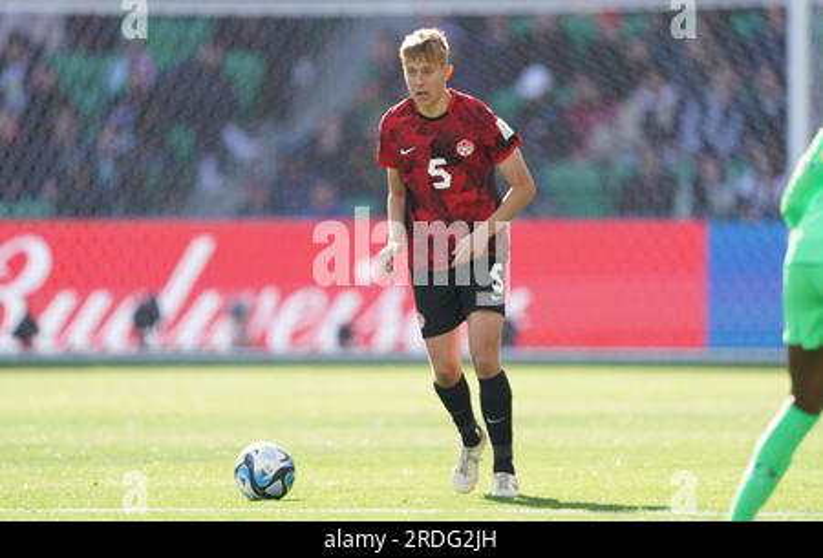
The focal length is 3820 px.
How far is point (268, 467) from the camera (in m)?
19.125
